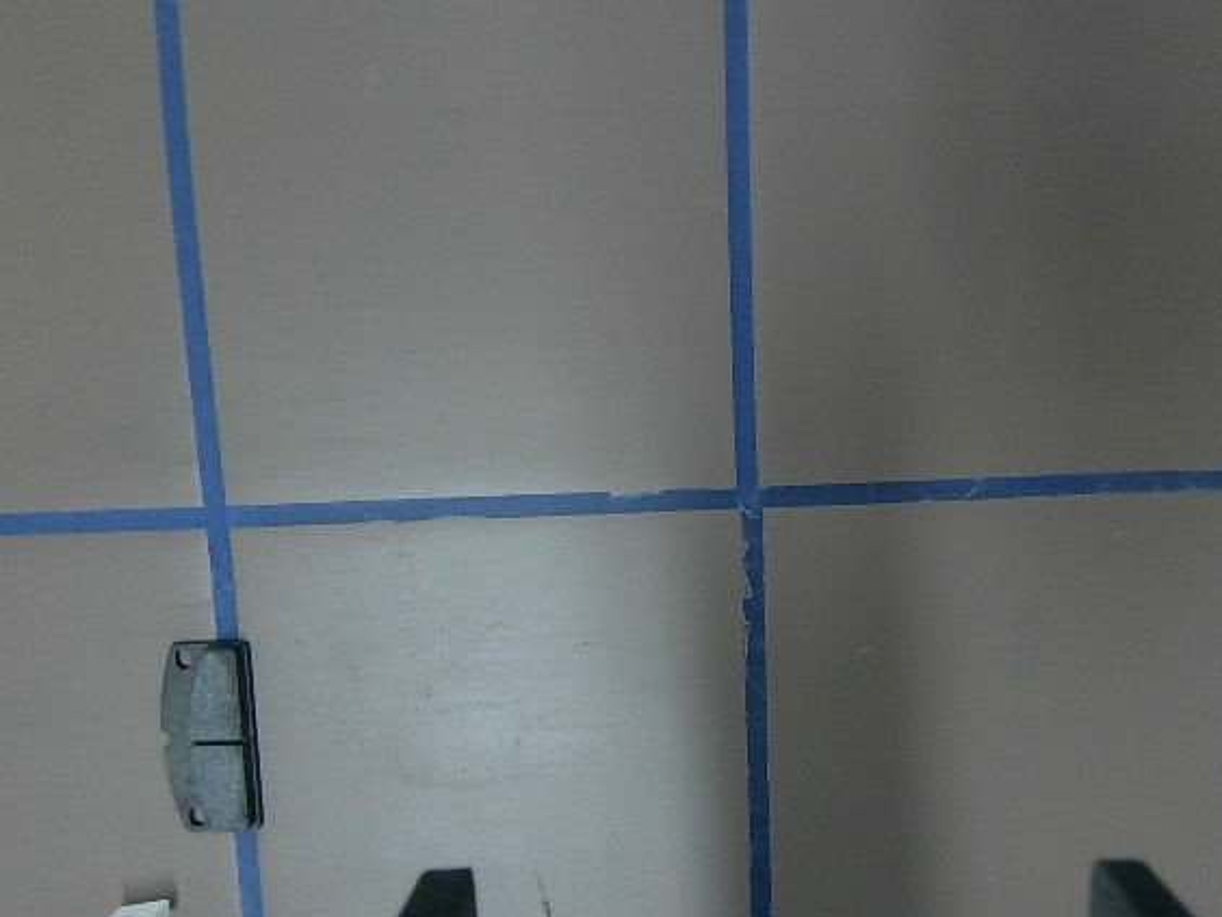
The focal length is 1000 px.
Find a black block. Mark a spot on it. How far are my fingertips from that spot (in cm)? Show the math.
Where the fingertips would meet: at (777, 884), depth ≈ 16.0 cm
Black block: at (213, 733), depth ≈ 45.6 cm
Forward = object depth - fingertip depth = 45.6 - 16.0 = 29.6 cm
Right of the fingertips ≈ -23.3 cm
Down from the fingertips ≈ 3.8 cm
Straight-line distance = √(forward² + right² + down²) = √(29.6² + (-23.3)² + 3.8²) = 37.9 cm
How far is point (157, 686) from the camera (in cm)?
46.0
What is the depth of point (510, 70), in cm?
43.2
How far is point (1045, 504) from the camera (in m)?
0.468
